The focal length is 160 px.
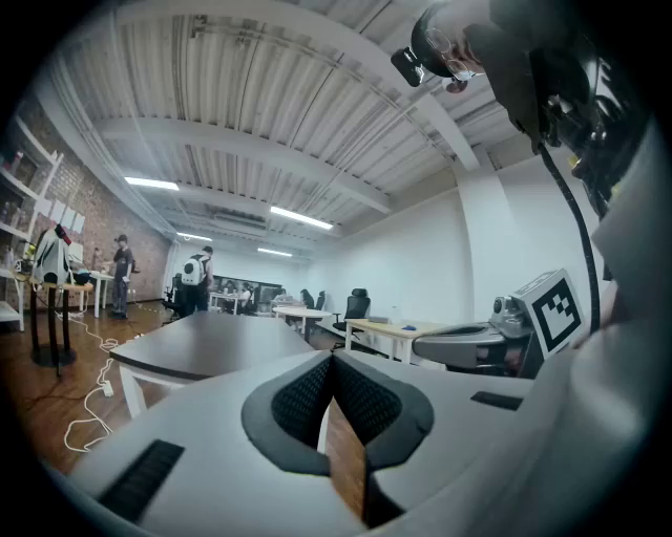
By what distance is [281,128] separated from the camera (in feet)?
5.019

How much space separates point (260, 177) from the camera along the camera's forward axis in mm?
2387

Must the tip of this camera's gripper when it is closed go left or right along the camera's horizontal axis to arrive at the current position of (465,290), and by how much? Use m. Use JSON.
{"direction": "right", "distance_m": 1.586}

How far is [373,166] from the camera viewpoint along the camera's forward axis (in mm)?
2085

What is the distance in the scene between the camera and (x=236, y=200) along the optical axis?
2954mm

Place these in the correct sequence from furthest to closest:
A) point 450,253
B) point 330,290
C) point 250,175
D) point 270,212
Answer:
point 330,290 → point 270,212 → point 250,175 → point 450,253

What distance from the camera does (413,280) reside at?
92.26 inches

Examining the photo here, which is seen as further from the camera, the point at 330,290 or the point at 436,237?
the point at 330,290

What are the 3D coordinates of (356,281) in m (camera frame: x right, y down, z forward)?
(0.466, 0.312, 3.606)

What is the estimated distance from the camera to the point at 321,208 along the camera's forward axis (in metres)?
3.328

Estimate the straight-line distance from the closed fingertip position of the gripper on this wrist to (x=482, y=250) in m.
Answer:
2.004

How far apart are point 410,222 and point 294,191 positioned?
2.177 m

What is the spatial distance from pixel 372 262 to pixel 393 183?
1585 mm

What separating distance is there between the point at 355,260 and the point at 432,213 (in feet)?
6.614

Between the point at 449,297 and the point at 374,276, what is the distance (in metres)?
1.534

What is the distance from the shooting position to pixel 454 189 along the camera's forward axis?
5.954 feet

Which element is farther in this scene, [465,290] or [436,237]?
[436,237]

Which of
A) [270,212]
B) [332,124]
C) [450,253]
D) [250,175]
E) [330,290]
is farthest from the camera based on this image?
[330,290]

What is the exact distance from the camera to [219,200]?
281.1 cm

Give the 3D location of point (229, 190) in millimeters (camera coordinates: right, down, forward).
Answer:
(-2162, -1581, 2667)

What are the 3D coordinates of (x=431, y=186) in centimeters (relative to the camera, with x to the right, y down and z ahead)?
(150.7, -130.8, 213.6)

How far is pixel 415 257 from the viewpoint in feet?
7.786

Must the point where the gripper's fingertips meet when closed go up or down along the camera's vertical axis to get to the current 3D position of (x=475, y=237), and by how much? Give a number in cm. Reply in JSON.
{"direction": "up", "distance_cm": 39.6}

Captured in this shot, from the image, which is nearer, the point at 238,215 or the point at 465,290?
the point at 465,290

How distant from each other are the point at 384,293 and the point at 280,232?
3577 millimetres

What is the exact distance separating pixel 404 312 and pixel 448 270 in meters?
0.947

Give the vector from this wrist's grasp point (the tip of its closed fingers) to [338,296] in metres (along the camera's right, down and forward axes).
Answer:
(0.057, 0.705, 4.086)
